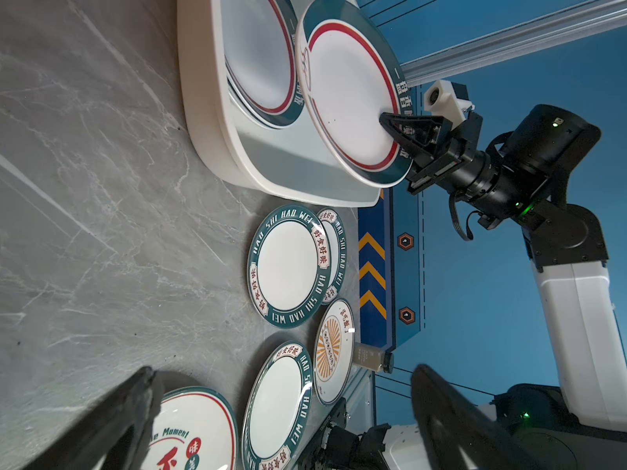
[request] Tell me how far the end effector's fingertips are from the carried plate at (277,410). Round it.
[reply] That's about 15 in.
